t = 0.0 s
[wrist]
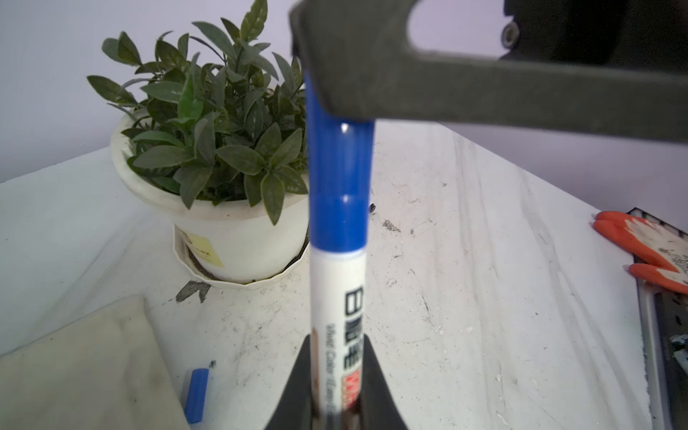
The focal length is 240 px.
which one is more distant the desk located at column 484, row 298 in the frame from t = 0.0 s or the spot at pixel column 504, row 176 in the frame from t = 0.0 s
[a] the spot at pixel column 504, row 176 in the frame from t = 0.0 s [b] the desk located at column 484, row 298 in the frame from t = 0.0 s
a
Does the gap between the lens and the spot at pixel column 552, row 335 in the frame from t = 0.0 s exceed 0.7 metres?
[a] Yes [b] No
b
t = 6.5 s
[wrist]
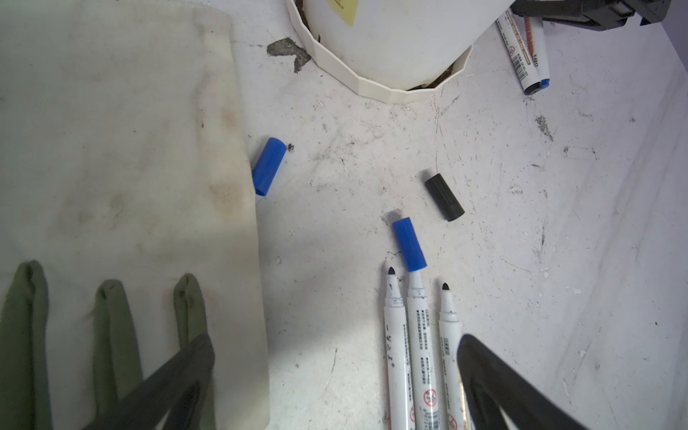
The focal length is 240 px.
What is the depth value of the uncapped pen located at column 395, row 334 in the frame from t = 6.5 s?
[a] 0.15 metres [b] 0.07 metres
a
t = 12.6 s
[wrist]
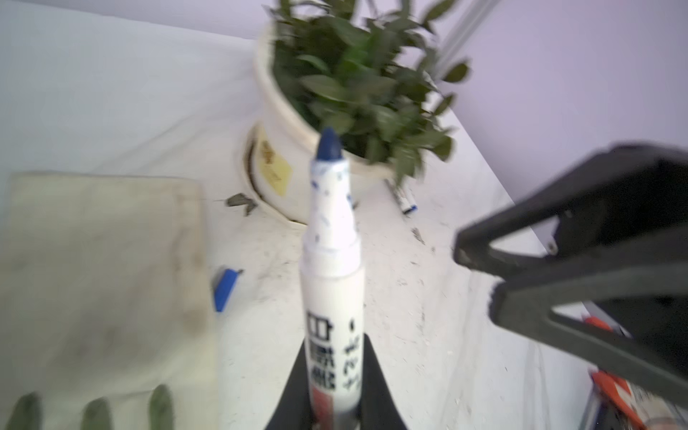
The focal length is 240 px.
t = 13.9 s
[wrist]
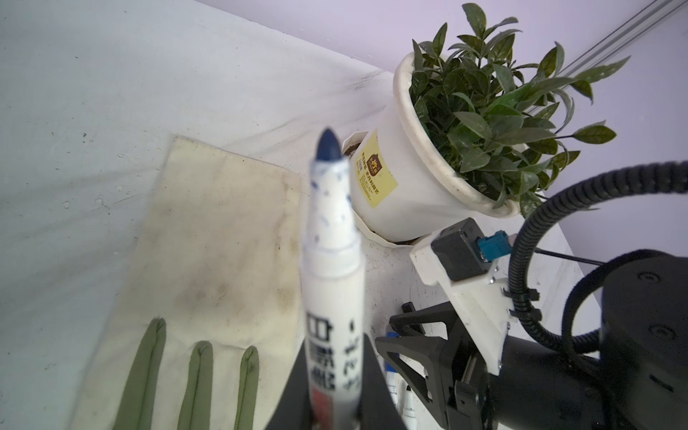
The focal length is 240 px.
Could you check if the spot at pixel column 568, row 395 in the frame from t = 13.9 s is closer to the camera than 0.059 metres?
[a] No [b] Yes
a
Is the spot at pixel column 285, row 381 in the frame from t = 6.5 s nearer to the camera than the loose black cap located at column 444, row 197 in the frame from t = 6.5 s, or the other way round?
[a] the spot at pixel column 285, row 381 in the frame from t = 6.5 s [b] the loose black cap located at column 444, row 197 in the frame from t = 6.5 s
a
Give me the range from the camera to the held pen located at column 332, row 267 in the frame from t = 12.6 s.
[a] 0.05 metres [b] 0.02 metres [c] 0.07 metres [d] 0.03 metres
a
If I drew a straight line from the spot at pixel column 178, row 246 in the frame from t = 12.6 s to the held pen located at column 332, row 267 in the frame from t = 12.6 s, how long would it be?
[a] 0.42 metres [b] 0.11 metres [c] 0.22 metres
c
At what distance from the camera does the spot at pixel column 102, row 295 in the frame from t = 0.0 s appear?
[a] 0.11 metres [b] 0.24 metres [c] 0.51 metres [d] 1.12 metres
b
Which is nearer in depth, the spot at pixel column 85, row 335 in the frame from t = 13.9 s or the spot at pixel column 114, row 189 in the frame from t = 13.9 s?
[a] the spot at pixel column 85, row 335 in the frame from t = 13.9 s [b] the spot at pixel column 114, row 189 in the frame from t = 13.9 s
a
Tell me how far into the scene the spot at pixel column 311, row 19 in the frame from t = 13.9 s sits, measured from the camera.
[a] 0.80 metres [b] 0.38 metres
b
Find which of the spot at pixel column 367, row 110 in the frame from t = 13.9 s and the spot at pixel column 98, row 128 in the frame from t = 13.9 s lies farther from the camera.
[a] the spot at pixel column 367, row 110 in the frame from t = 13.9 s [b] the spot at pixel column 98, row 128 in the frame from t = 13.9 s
a
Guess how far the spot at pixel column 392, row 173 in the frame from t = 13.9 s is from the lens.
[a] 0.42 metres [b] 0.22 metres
b
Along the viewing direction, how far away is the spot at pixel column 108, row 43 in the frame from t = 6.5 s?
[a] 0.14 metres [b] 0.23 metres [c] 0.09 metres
a
